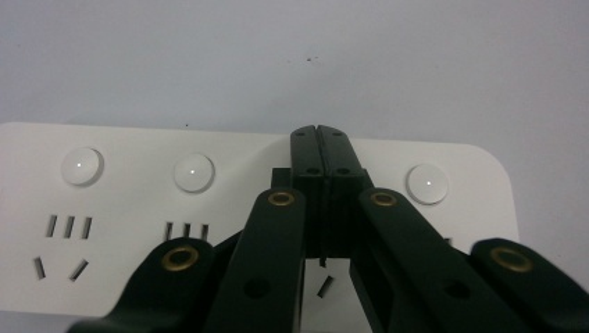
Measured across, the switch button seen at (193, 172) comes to 1.4 cm.
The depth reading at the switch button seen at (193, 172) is 11.1 cm.
